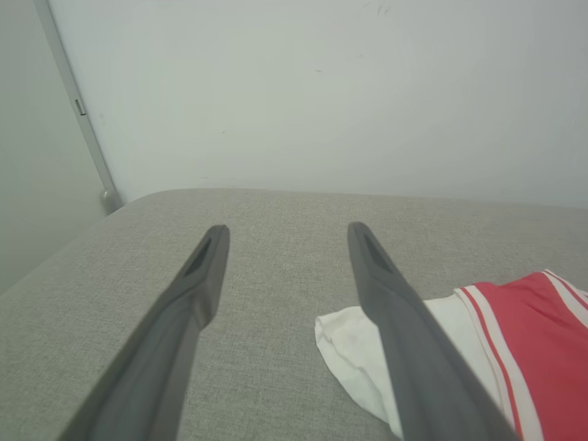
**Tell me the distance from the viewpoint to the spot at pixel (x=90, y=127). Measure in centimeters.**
Around 72.5 centimeters

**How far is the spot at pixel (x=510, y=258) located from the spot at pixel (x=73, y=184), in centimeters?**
Around 85.1 centimeters

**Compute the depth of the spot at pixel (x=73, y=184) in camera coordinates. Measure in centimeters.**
Around 70.0 centimeters

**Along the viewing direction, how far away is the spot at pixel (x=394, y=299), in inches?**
Around 2.9 inches

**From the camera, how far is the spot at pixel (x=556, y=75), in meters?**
Around 0.470 meters

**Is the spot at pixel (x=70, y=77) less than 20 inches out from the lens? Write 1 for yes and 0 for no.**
0

